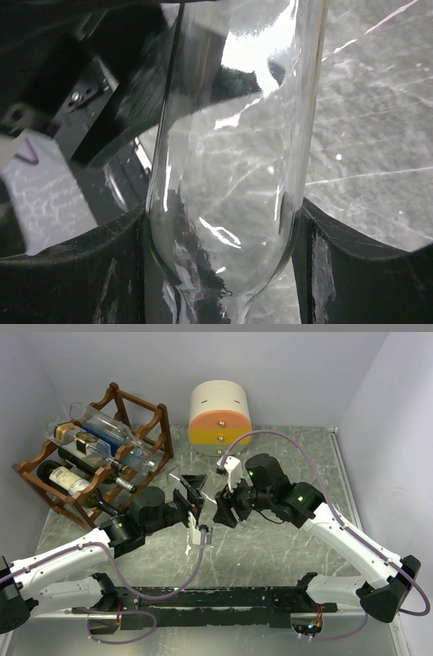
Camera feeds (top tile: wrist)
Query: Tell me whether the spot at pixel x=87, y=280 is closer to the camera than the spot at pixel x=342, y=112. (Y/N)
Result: Y
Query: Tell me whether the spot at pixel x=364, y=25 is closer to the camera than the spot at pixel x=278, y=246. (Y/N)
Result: N
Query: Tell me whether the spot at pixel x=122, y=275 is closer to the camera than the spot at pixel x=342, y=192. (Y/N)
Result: Y
